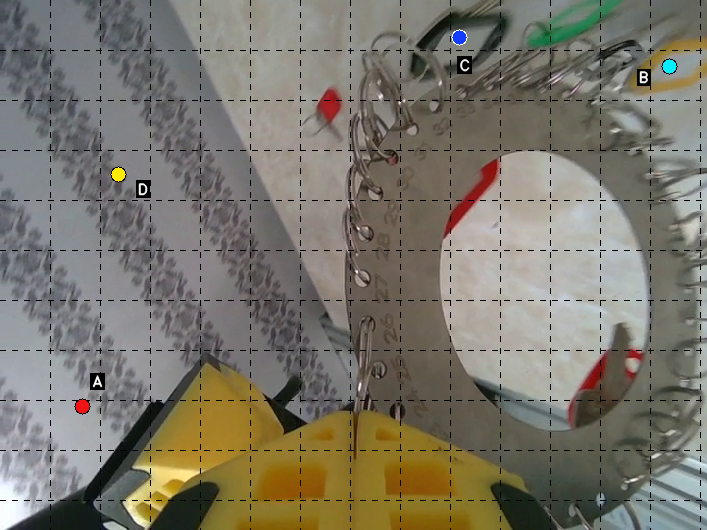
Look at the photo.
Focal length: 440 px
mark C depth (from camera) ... 10.5 inches
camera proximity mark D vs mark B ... mark B
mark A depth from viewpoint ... 24.9 inches
